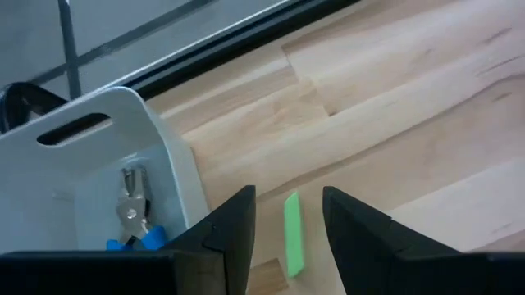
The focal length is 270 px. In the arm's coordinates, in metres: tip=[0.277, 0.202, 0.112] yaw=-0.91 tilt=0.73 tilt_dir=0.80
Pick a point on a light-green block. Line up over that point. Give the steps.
Light-green block: pixel (293, 233)
Where the gripper would land: (294, 221)
Error right in the image ~ -0.001 m
Error up in the image ~ -0.009 m
Image right, in the arm's axes = (cos(yaw), sin(yaw)) = (cos(-0.91), sin(-0.91)) = (0.614, -0.790)
Image up, in the arm's axes = (-sin(yaw), cos(yaw)) = (0.790, 0.614)
Move = error right * image right + error up * image up = -0.001 * (0.614, -0.790) + (-0.009) * (0.790, 0.614) = (-0.008, -0.005) m
Goal = tip + move = (0.277, 0.202) + (-0.008, -0.005) = (0.269, 0.197) m
Distance to move = sqrt((-0.008)**2 + (-0.005)**2) = 0.009 m
Already lined up (within 0.02 m)? 0.009 < 0.02, so yes
